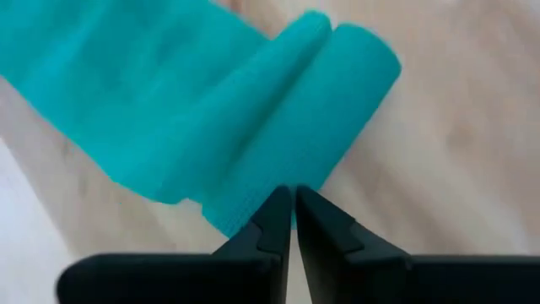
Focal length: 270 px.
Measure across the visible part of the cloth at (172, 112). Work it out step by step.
Physical span ≈ 16.4 cm
Edges: (25, 97), (358, 132)
Apparent span = √((358 - 25)² + (132 - 97)²) = 335 px
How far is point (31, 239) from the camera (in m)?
0.142
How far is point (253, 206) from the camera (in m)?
0.108
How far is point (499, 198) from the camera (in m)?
0.126
